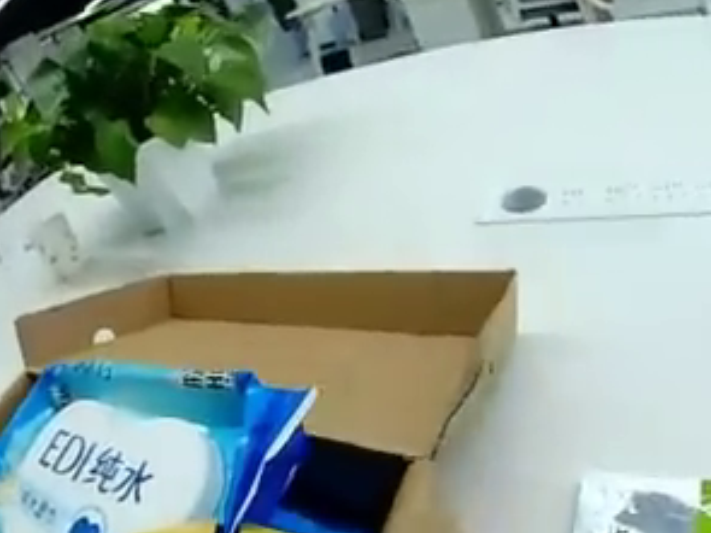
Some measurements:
<question>How far back from the lens is point [114, 377]?</question>
<answer>6.8 inches</answer>
<question>How far back from the lens is point [497, 473]?</question>
<answer>9.5 inches</answer>
<question>How far back from the lens is point [649, 288]?</question>
<answer>11.8 inches</answer>
<question>How far back from the lens is the shoe box at [394, 387]?</question>
<answer>9.4 inches</answer>
<question>How far back from the lens is the wipes pack at [116, 469]?</question>
<answer>5.5 inches</answer>
<question>How far back from the lens is point [394, 189]?</question>
<answer>20.7 inches</answer>
<question>State how much farther from the camera point [473, 242] is than point [51, 343].</question>
<answer>3.4 inches</answer>
<question>If I'm looking through this camera, how far away is point [326, 447]?</question>
<answer>7.3 inches</answer>
